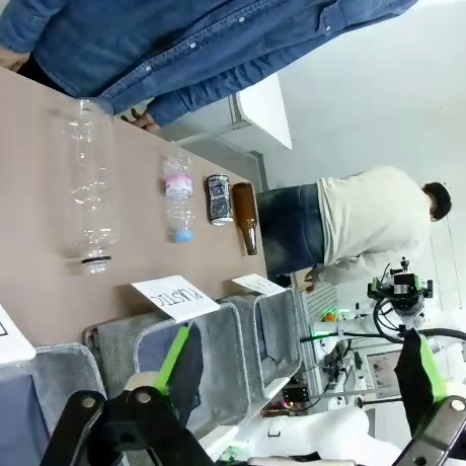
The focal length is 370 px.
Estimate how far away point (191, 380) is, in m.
0.133
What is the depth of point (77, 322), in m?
0.406
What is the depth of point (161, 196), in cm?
61.9
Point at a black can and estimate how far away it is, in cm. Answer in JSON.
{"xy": [220, 212], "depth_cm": 77.8}
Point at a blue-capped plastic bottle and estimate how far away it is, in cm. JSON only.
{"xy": [179, 189], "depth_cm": 64.3}
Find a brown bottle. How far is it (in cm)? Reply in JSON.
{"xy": [242, 191], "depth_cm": 89.6}
